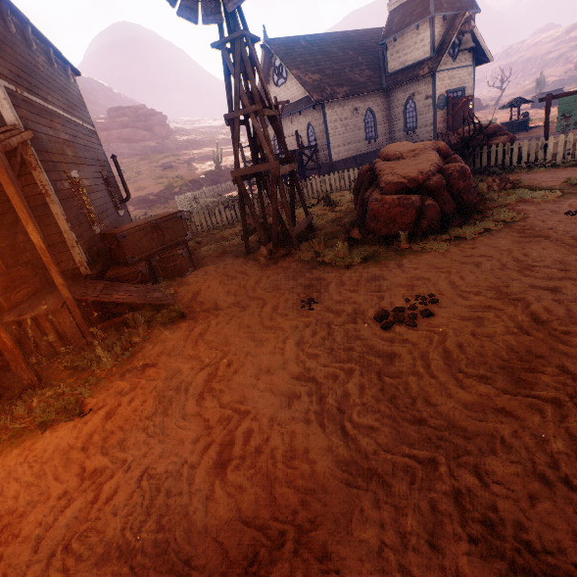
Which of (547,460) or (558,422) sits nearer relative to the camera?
(547,460)

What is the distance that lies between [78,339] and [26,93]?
585cm

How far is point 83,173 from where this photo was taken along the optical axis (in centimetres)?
923

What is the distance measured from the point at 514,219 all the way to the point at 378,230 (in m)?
3.08

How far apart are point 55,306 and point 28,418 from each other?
206cm

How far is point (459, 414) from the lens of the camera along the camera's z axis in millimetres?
3126

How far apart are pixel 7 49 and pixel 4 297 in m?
5.54

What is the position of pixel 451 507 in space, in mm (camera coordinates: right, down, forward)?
(1211, 1638, 2427)

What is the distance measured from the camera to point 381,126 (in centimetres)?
2425

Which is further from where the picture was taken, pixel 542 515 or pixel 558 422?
pixel 558 422

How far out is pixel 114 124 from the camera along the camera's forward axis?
4691 cm

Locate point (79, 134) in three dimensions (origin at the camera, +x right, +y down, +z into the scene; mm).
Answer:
(-6999, -5156, 10144)

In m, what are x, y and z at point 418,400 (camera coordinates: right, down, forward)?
(1.38, 1.18, 3.41)

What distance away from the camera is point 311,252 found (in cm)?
827

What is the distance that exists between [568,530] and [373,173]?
8.25 m

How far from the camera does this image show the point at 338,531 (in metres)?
2.46

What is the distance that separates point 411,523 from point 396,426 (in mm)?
898

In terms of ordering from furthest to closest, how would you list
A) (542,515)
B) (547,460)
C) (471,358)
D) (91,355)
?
(91,355), (471,358), (547,460), (542,515)

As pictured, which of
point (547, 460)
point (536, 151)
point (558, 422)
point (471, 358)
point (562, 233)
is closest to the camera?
point (547, 460)

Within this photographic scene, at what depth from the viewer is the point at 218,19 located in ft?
23.1

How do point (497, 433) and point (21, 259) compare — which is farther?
point (21, 259)

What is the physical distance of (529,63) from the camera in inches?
3051

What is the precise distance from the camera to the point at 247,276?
7.57m
